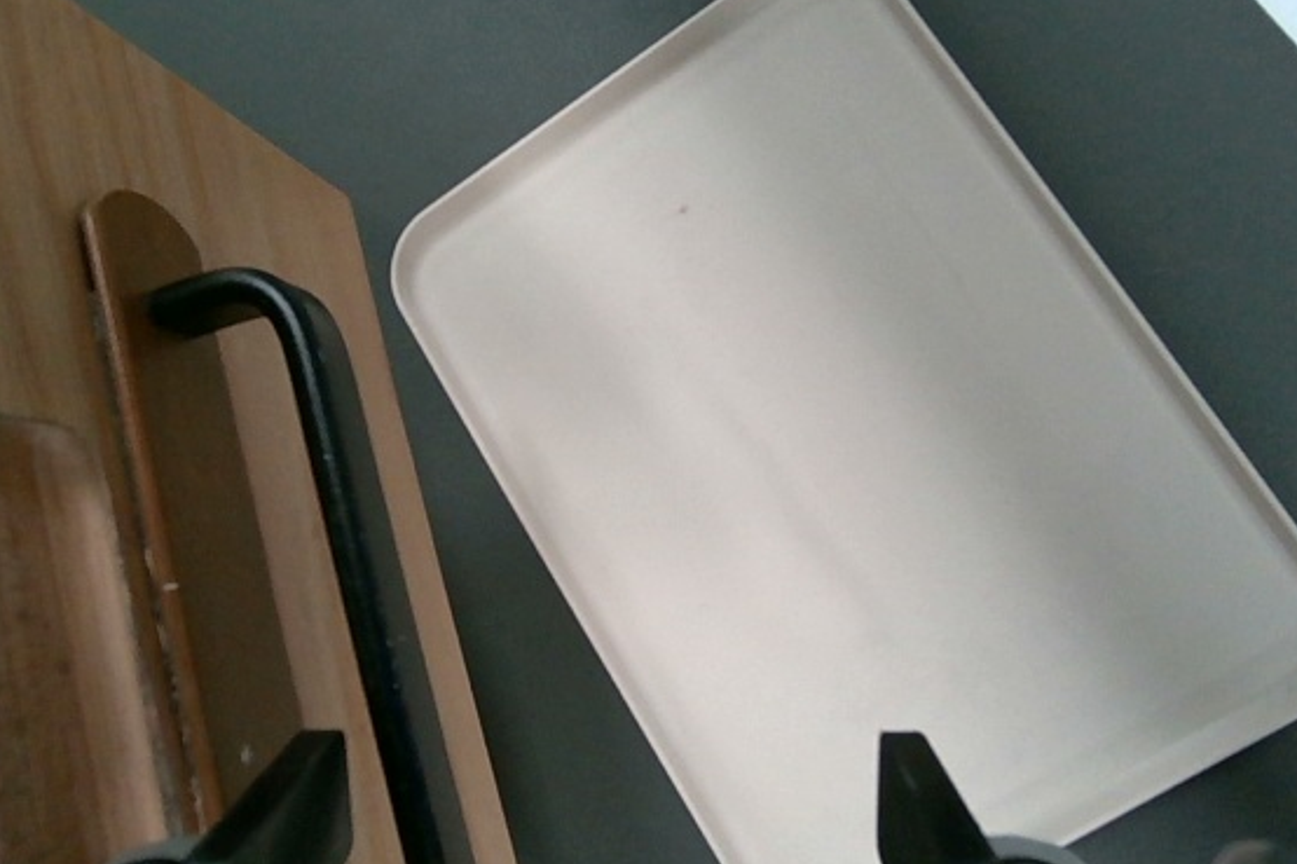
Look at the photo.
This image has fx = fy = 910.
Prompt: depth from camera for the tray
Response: Approx. 39.8 cm

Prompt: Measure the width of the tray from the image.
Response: Approx. 27.5 cm

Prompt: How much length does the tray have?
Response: Approx. 39.4 cm

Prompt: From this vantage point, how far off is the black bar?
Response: Approx. 15.5 cm

